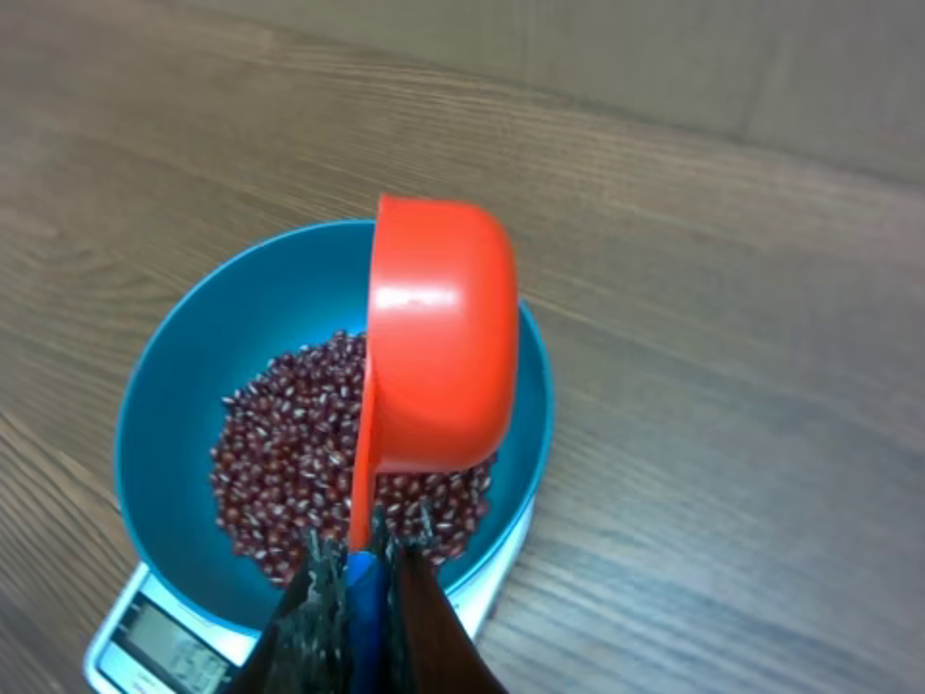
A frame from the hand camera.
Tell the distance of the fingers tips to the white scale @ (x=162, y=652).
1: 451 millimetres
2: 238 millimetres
2
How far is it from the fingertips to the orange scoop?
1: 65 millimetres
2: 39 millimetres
2
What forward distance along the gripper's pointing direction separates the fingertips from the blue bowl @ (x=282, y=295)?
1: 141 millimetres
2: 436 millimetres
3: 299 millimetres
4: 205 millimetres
4
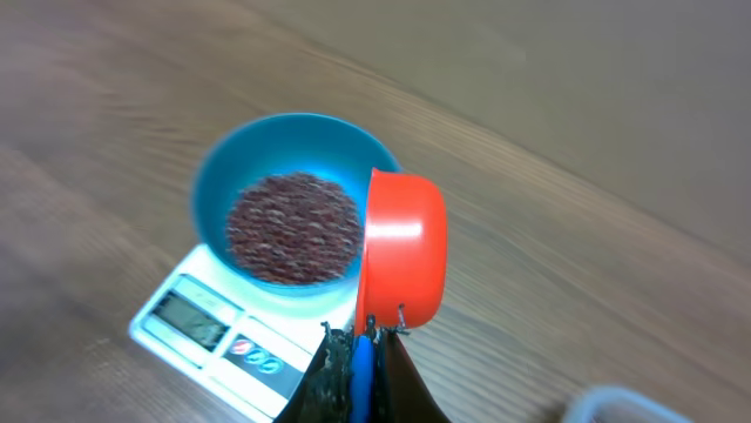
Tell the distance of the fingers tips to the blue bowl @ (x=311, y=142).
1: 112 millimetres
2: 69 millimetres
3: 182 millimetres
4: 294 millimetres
4
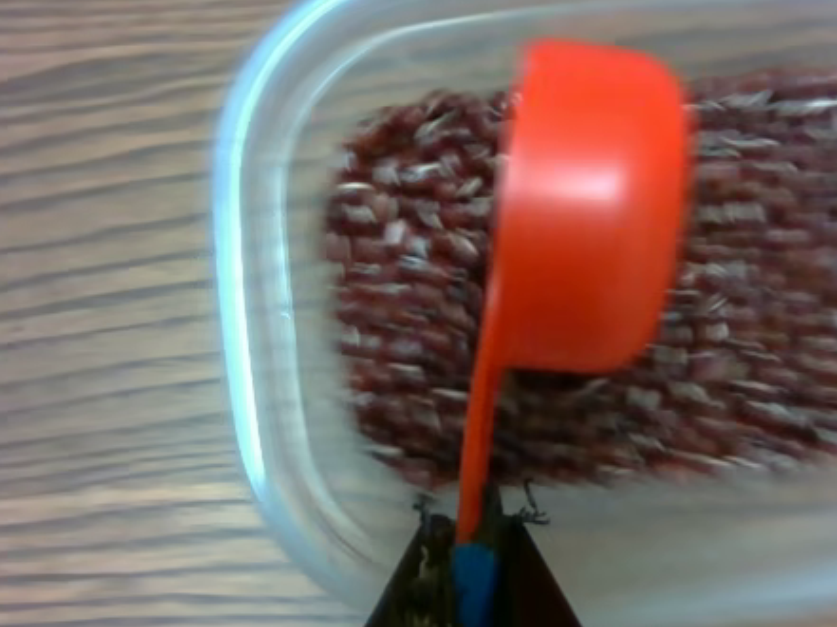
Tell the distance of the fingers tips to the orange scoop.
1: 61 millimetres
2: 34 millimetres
1
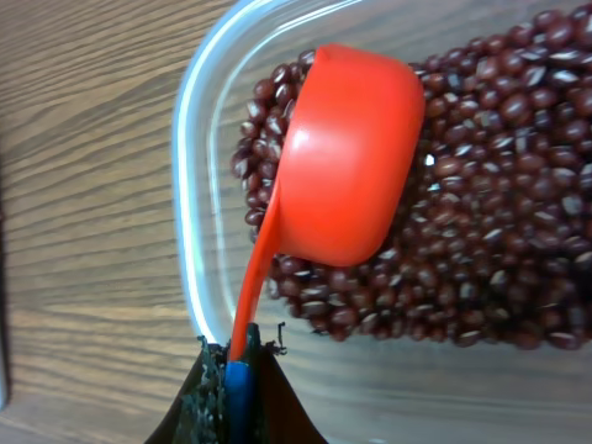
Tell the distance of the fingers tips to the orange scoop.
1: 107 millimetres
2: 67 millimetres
2
